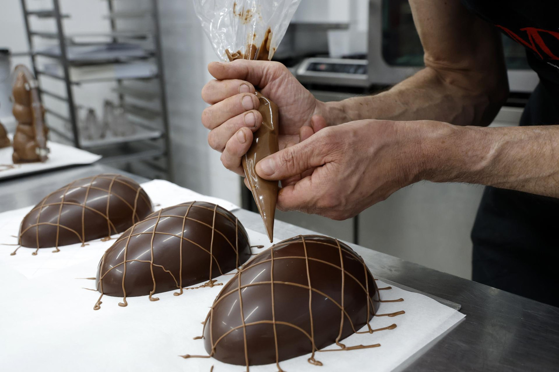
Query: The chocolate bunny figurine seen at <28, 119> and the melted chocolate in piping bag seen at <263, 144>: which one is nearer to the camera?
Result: melted chocolate in piping bag
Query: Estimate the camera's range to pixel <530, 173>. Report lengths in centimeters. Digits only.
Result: 79.7
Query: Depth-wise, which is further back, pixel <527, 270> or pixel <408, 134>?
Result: pixel <527, 270>
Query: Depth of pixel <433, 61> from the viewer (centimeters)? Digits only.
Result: 108.5
